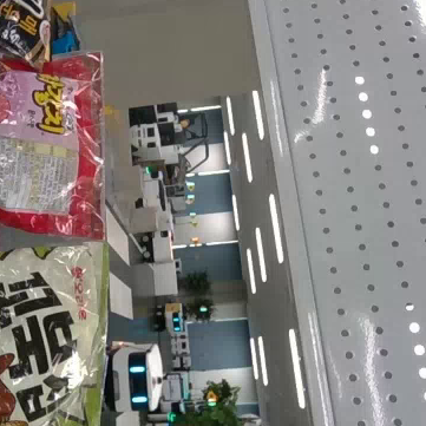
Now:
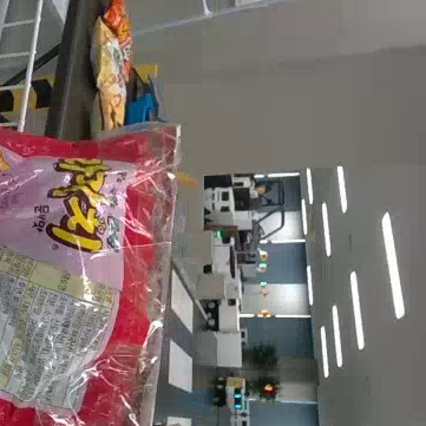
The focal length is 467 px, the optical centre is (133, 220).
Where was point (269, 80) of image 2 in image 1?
[178, 15]
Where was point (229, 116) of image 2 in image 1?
[145, 50]
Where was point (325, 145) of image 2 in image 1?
[232, 74]
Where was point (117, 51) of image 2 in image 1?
out of view
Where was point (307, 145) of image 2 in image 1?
[216, 74]
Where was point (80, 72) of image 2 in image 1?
hidden
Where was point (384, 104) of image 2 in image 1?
hidden
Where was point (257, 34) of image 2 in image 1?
out of view
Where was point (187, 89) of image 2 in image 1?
[104, 26]
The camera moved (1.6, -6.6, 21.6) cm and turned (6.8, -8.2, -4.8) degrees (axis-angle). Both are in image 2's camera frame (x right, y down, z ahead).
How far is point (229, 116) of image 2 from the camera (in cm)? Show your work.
In image 1: (145, 50)
Lens distortion: small
Without the rotation = (145, 50) rotated by (-6.8, 8.2, 4.8) degrees = (223, 113)
Disparity in x = 223 − 229 = -6 px, too small to triangulate
Depth by eye ≈ 193.6 cm
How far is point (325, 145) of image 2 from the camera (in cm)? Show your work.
In image 1: (232, 74)
Lens distortion: small
Without the rotation = (232, 74) rotated by (-6.8, 8.2, 4.8) degrees = (310, 140)
Disparity in x = 310 − 325 = -15 px
Pixels from centre = 310 − 133 = 177 px
Depth = (focal length × move right − pixels from centre × move ahead) / disparity = (467 × 1.6 − 177 × 21.6) / (-15) = (747.2 − 3823.2) / (-15) = -3076 / (-15) = 205.1 cm
